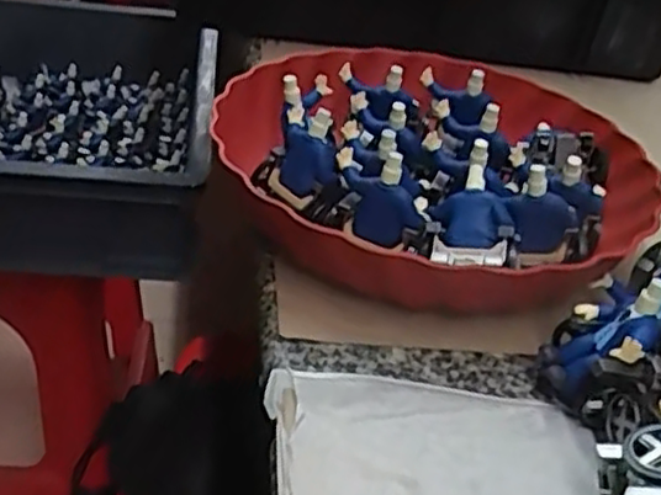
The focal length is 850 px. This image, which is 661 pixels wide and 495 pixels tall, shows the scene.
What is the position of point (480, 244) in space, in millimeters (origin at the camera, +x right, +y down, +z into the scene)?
(70, -1, 403)

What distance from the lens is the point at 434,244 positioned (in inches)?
15.85

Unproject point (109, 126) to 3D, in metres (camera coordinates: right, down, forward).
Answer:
(-0.247, -0.136, 0.940)

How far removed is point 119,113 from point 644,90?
56.3cm

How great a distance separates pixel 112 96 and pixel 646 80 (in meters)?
0.600

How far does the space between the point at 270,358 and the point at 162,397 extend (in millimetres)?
315

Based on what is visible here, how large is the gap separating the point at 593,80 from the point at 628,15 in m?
0.083

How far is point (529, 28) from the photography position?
70.1cm

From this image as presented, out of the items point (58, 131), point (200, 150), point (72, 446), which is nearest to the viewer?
point (200, 150)

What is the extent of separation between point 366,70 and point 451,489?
33.9 cm

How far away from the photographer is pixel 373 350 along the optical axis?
39.3 cm

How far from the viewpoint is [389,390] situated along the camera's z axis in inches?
14.34

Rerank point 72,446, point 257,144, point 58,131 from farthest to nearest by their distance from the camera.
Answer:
point 72,446 > point 58,131 > point 257,144

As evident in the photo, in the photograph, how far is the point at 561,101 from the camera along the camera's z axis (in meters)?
0.552

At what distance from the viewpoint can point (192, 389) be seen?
0.667 m

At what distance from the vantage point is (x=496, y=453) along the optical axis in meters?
0.357

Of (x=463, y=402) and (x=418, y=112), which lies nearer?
(x=463, y=402)

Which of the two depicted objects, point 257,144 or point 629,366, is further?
point 257,144

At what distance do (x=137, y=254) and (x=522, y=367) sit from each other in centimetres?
46.2

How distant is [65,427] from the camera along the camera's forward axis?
3.309 feet

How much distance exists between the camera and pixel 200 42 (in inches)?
38.58

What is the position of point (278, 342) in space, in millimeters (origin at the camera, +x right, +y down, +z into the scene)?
(-24, 44, 388)

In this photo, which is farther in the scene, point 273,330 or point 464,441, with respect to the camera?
point 273,330
